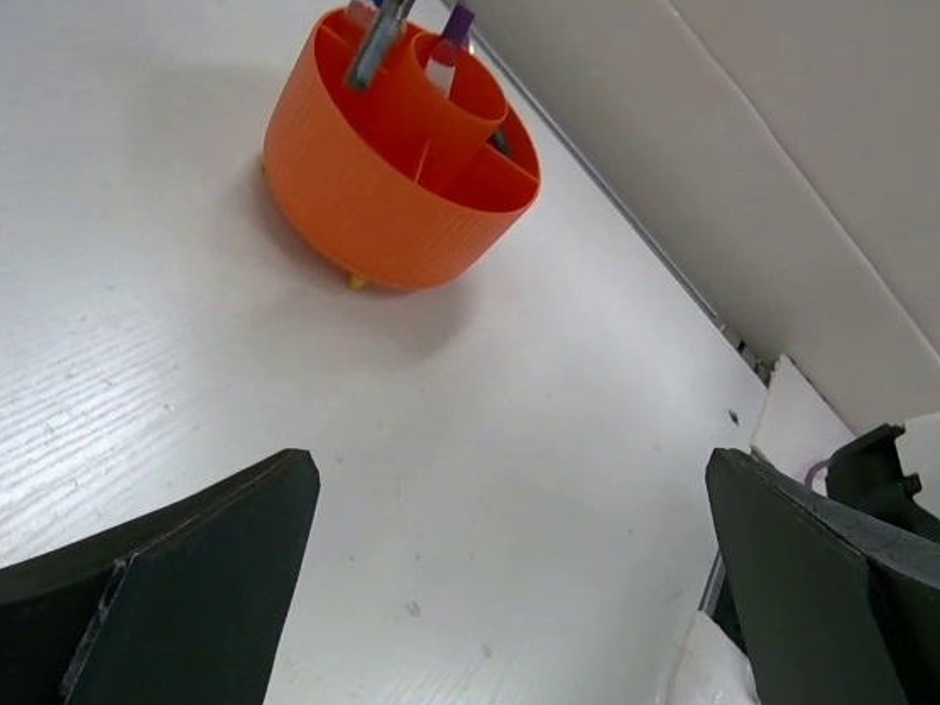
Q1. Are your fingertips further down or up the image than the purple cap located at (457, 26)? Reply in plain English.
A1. The fingertips are further down in the image.

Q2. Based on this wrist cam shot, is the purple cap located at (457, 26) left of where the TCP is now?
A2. yes

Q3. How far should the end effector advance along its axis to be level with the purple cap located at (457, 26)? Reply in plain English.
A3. For the fingertips to be even with the purple cap located at (457, 26), the arm must advance 29.5 centimetres.

